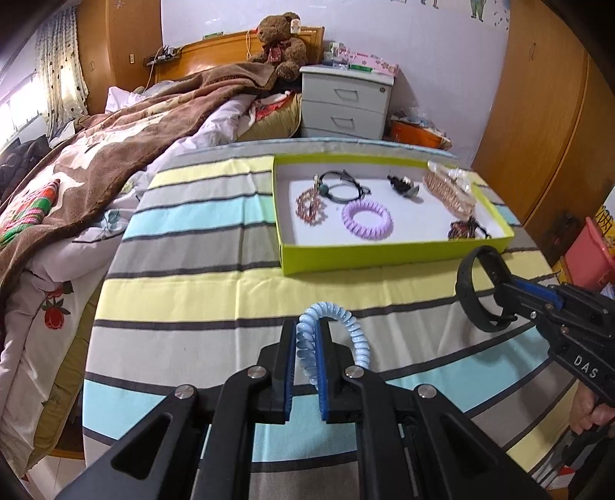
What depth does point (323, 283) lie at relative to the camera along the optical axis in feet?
0.624

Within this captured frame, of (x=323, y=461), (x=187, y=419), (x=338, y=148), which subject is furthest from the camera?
(x=338, y=148)

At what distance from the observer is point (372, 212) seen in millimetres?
244

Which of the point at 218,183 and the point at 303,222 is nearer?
the point at 303,222

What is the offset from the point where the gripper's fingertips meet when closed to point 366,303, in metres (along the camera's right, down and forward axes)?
(0.049, -0.004, 0.050)

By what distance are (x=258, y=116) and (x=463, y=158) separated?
1.254 meters

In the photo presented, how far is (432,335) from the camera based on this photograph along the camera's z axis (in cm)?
16.3

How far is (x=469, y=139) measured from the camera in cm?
103.5

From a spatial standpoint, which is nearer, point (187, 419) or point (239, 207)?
point (187, 419)

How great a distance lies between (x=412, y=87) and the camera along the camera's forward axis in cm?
95.8

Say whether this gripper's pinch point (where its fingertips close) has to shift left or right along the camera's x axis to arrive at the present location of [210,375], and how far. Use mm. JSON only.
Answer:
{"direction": "left", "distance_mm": 63}

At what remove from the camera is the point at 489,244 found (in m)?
0.197

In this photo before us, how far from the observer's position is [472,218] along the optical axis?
23.1cm

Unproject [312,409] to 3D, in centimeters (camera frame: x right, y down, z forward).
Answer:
(0.5, 9.2, 13.0)

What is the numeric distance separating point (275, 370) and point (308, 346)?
0.045 m

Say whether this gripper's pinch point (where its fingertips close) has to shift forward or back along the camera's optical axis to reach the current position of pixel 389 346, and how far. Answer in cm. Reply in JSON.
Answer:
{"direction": "forward", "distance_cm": 2.8}

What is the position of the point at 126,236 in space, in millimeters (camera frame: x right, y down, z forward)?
(-206, -33, 217)

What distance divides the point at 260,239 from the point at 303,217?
0.160 feet

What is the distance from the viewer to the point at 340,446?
114mm

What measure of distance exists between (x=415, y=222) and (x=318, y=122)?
36.50 inches

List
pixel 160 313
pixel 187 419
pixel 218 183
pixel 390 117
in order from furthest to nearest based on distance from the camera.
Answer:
pixel 390 117, pixel 218 183, pixel 160 313, pixel 187 419

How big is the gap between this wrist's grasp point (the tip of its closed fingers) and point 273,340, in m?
0.040

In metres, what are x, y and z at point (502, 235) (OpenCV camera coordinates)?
(0.249, -0.037, 0.217)

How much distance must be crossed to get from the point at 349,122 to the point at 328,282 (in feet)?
3.198

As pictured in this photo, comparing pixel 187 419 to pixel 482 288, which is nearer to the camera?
pixel 187 419

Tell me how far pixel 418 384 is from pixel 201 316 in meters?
0.169

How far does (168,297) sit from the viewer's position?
17.5cm
